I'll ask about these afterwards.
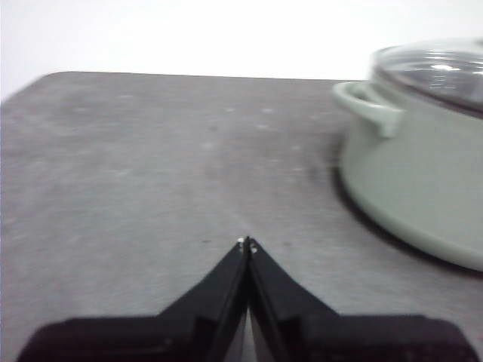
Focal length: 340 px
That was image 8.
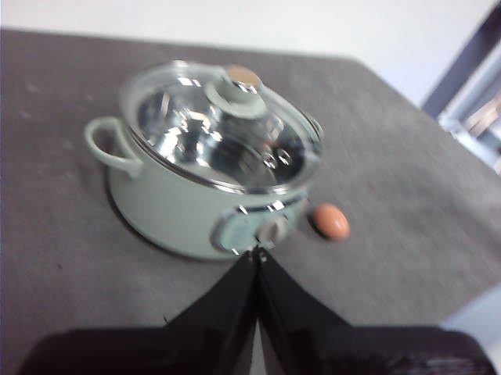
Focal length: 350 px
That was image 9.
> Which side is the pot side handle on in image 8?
right
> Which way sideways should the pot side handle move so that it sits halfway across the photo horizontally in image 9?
right
